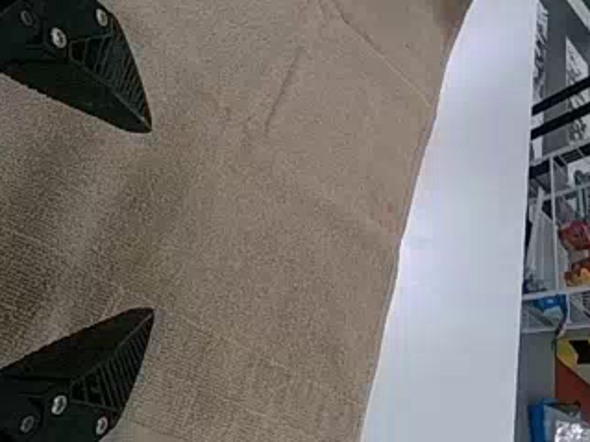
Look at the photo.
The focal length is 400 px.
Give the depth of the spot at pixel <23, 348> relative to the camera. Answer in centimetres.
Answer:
around 19.0 cm
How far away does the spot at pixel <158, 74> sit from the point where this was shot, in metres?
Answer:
around 0.275 m
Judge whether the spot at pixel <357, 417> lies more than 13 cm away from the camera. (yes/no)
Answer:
yes
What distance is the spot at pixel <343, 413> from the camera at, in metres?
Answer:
around 0.273 m
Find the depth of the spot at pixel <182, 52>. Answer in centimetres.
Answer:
around 29.1 cm
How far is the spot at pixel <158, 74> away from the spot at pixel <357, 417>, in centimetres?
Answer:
around 27.3 cm
